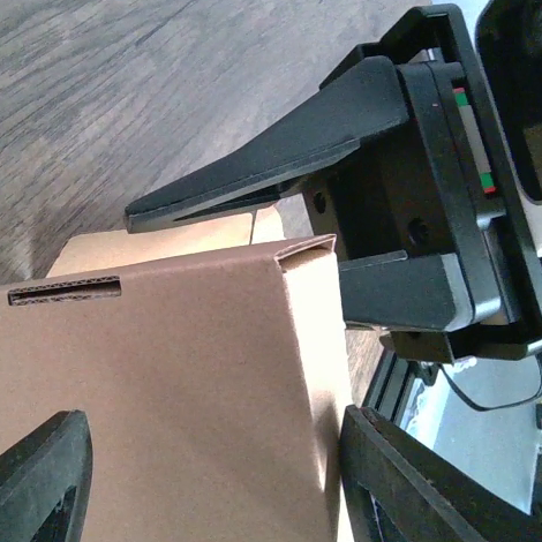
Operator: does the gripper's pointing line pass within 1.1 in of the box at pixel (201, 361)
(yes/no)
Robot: yes
